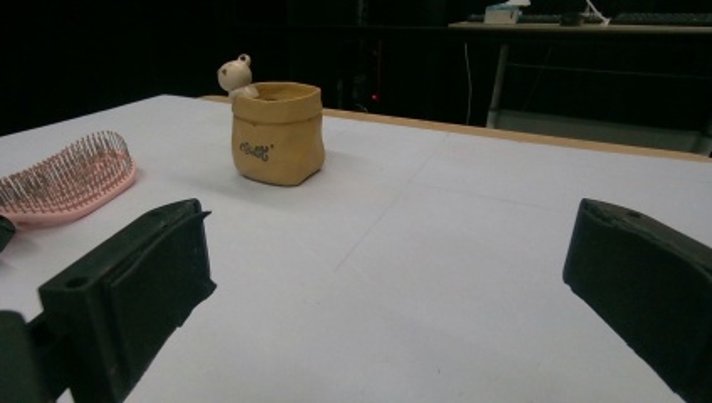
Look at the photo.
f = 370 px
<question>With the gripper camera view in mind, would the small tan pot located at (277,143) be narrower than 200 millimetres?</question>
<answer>yes</answer>
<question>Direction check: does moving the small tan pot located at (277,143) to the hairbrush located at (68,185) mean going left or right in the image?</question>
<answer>left</answer>
